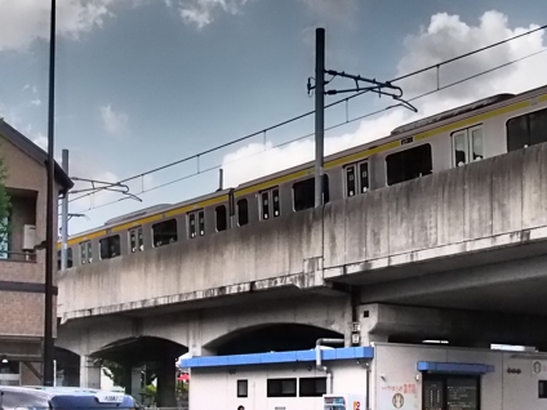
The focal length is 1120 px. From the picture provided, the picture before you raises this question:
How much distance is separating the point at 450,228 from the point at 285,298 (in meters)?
9.26

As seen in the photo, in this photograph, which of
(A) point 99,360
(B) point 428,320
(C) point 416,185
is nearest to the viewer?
(C) point 416,185

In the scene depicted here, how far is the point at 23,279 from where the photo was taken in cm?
3156

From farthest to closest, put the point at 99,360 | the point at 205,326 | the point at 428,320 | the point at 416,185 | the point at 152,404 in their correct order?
the point at 152,404 > the point at 99,360 > the point at 205,326 > the point at 428,320 > the point at 416,185

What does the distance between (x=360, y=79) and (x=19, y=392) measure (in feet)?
70.1

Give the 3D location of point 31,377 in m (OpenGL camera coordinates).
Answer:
(-6.75, -4.82, -31.99)

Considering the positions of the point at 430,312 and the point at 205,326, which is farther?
the point at 205,326

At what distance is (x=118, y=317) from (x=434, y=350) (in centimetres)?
1587

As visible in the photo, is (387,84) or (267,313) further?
(267,313)

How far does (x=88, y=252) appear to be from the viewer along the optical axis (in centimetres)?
4806

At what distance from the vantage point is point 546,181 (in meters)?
23.4

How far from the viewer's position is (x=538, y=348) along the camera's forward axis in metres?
36.3

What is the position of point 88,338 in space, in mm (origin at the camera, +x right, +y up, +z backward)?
(-7569, -5476, -46725)

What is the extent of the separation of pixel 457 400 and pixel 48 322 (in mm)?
12792

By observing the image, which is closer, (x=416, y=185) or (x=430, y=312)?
(x=416, y=185)

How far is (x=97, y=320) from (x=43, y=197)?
40.9 ft

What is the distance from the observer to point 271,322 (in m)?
35.2

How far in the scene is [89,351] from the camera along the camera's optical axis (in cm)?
4683

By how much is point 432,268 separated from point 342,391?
16.6ft

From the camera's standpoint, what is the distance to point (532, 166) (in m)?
23.8

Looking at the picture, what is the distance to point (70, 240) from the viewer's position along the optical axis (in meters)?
49.6

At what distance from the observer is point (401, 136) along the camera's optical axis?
1191 inches

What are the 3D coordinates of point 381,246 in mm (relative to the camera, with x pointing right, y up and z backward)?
(2715, -1056, -28191)
